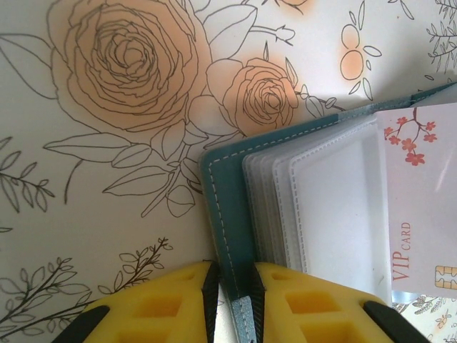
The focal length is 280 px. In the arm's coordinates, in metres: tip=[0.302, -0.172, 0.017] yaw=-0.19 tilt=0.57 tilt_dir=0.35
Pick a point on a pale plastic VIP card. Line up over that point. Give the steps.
Pale plastic VIP card: at (421, 199)
Where the gripper would land: (236, 273)
Gap right in the picture ≈ 0.074 m
Gap up in the picture ≈ 0.019 m
Picture right, in the arm's axes = (cos(yaw), sin(yaw)) = (cos(-0.19), sin(-0.19)) = (0.982, -0.189)
Picture up, in the arm's axes = (-sin(yaw), cos(yaw)) = (0.189, 0.982)
Move = gap right × picture right + gap up × picture up = 0.074 × (0.982, -0.189) + 0.019 × (0.189, 0.982) = (0.076, 0.005) m
Goal = tip + move = (0.302, -0.172) + (0.076, 0.005) = (0.378, -0.167) m
Length of the move = √(0.076² + 0.005²) = 0.076 m
Lined up before the move (within 0.02 m)? 0.076 ≥ 0.02, so no
